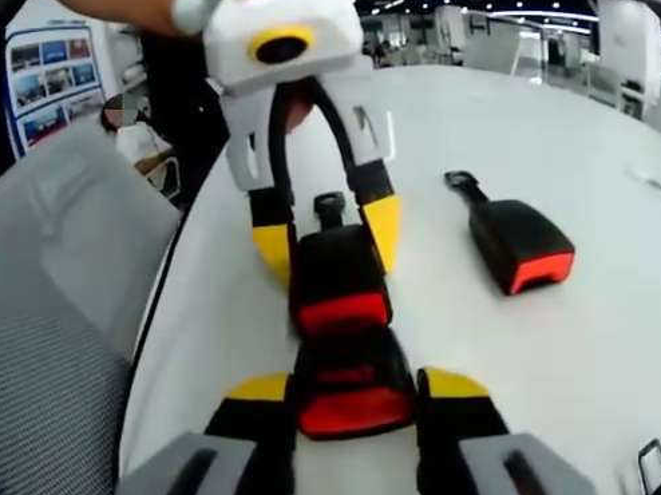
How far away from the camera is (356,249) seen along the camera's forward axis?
0.16 metres

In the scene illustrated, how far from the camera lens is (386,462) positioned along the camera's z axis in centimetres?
9.2

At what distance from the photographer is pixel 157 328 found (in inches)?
6.98

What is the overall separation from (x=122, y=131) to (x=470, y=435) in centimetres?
211.3

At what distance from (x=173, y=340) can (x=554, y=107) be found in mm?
804

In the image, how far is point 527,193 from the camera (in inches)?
8.47

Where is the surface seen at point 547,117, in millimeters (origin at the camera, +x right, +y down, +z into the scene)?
(426, -263, 394)

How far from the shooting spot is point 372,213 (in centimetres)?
16.5

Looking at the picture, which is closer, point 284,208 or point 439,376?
point 439,376

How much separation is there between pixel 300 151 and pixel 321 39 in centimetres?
29.9

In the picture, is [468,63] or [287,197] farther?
[468,63]

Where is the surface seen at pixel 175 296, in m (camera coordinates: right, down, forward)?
(-0.124, 0.039, 0.201)

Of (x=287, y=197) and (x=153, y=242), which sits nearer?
(x=287, y=197)

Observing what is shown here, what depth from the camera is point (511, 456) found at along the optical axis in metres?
0.04

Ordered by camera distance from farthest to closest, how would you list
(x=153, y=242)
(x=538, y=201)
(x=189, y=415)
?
(x=153, y=242) > (x=538, y=201) > (x=189, y=415)

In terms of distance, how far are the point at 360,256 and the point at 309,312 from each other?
45 mm

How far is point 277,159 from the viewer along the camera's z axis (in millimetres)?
164

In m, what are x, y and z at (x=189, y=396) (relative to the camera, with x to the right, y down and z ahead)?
(-0.082, 0.085, 0.132)

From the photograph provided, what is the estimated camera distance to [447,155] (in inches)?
11.78

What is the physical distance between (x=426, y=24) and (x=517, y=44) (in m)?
5.14

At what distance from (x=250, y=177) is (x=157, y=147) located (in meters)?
1.70

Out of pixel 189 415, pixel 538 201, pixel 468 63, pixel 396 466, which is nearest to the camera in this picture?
pixel 396 466

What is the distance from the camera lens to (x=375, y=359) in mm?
109
